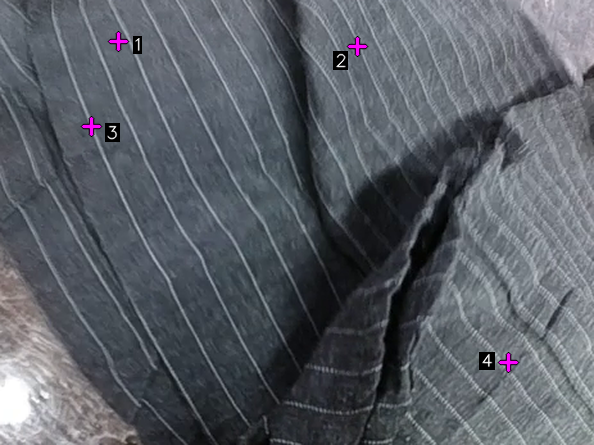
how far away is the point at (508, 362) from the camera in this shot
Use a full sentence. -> In camera coordinates, the point at (508, 362) has a depth of 13.0 cm.
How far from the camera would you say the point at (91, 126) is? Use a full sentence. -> By my estimate, the point at (91, 126) is 13.5 cm from the camera.
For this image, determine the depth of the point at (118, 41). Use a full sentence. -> From the viewpoint of this photo, the point at (118, 41) is 14.9 cm away.
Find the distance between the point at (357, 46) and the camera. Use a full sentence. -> The camera is separated from the point at (357, 46) by 15.9 cm.
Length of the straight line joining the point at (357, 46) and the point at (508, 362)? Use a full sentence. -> In the real scene, the point at (357, 46) and the point at (508, 362) are separated by 12.7 cm, point to point.
